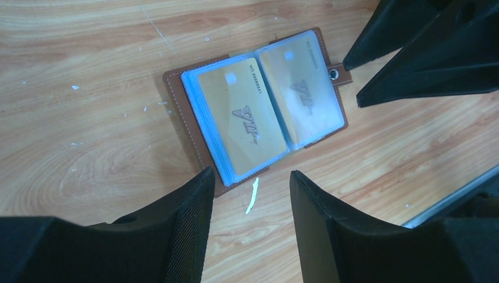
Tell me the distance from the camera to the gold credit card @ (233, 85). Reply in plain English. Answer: Seen from the camera, the gold credit card @ (233, 85) lies at a depth of 20.3 centimeters.
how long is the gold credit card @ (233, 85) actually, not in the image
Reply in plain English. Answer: The real-world length of the gold credit card @ (233, 85) comes to approximately 8.4 centimeters.
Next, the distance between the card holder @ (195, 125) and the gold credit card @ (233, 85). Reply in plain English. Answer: The direct distance between the card holder @ (195, 125) and the gold credit card @ (233, 85) works out to 4.4 centimeters.
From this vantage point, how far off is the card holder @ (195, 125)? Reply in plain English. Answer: The distance between the lens and the card holder @ (195, 125) is 19.4 centimeters.
